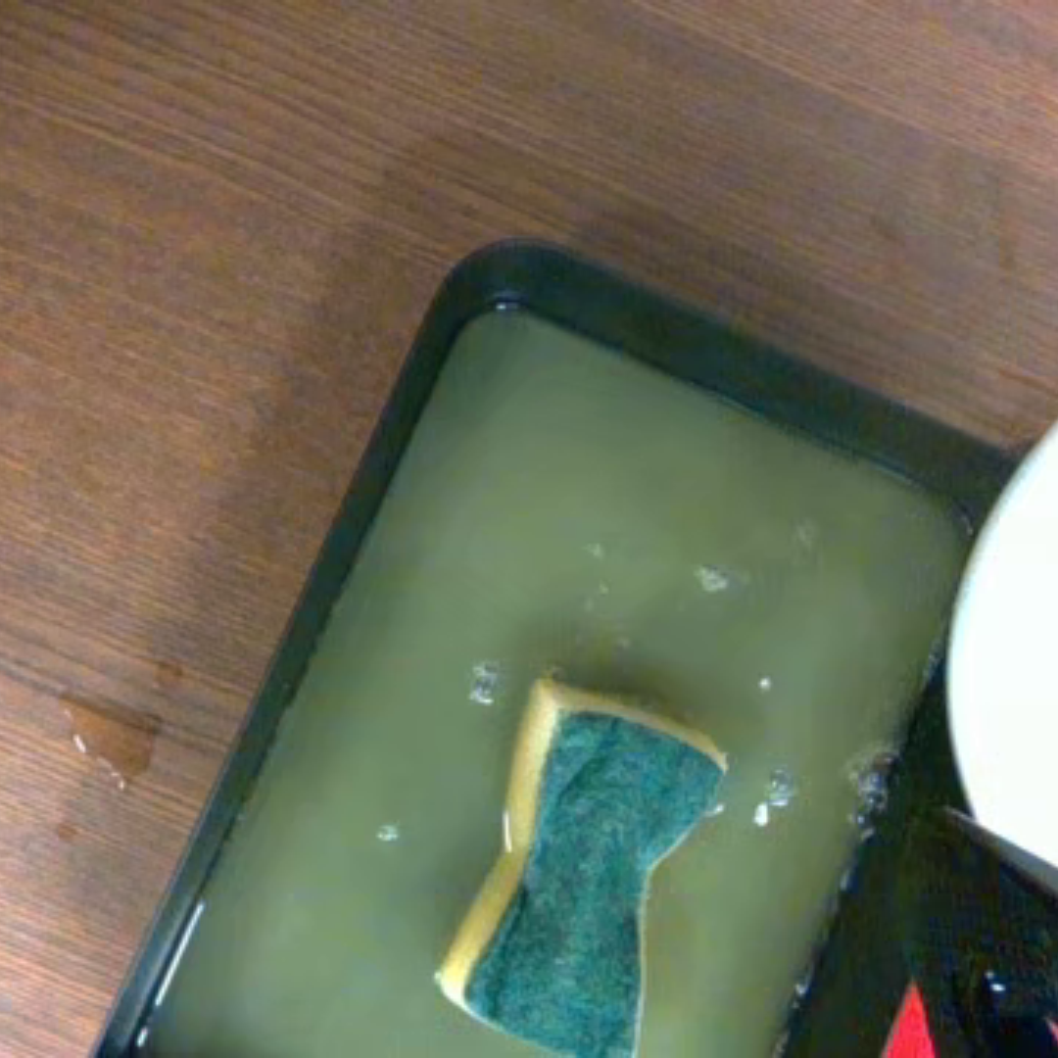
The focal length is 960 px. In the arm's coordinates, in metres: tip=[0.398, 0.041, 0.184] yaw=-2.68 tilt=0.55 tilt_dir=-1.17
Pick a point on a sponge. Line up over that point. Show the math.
Sponge: at (615, 783)
Going straight down, the gripper lands at: (409, 702)
Gap right in the picture ≈ 0.055 m
Gap up in the picture ≈ -0.019 m
Picture right, in the arm's axes = (cos(yaw), sin(yaw)) = (cos(-2.68), sin(-2.68)) = (-0.895, -0.445)
Picture up, in the arm's axes = (-sin(yaw), cos(yaw)) = (0.445, -0.895)
Move = gap right * picture right + gap up * picture up = 0.055 * (-0.895, -0.445) + (-0.019) * (0.445, -0.895) = (-0.058, -0.007) m
Target = tip + move = (0.398, 0.041) + (-0.058, -0.007) = (0.340, 0.034) m
Distance to move = sqrt((-0.058)^2 + (-0.007)^2) = 0.058 m
Lined up before moving (within 0.02 m)? 0.058 >= 0.02, so no
